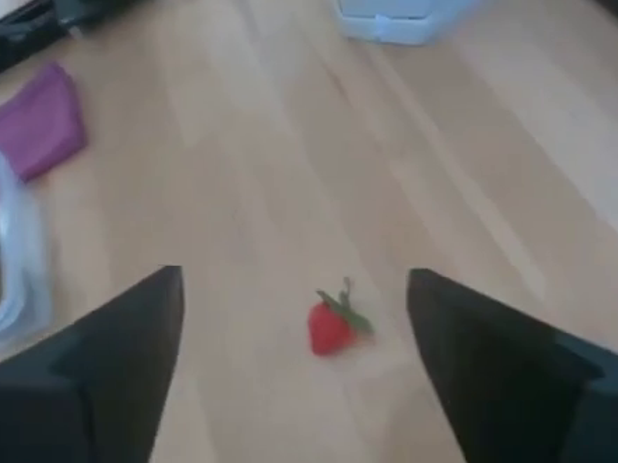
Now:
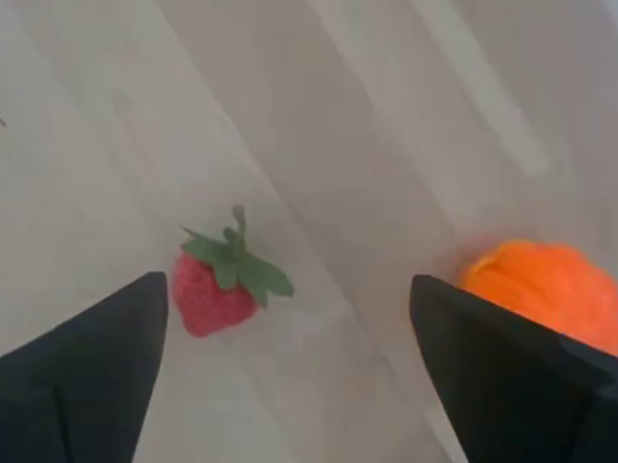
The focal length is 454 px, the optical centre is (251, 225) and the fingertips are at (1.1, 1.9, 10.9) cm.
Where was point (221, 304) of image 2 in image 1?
[333, 330]
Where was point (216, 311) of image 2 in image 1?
[329, 333]
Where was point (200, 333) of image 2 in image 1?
[319, 353]
